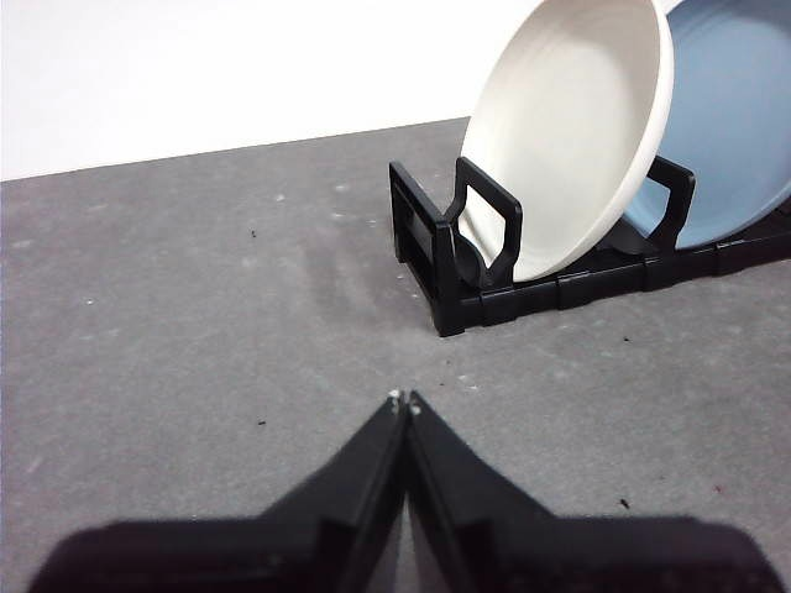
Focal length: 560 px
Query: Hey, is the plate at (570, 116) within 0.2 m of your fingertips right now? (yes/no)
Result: no
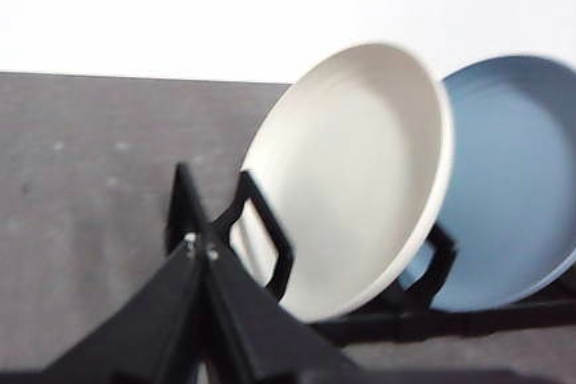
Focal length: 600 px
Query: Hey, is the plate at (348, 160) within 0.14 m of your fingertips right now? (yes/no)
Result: no
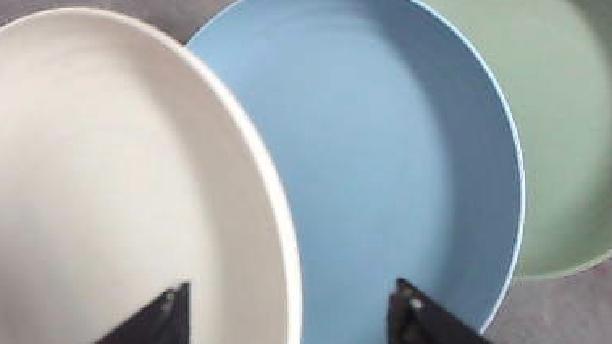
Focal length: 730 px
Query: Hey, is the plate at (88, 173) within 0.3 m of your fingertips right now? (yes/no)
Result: yes
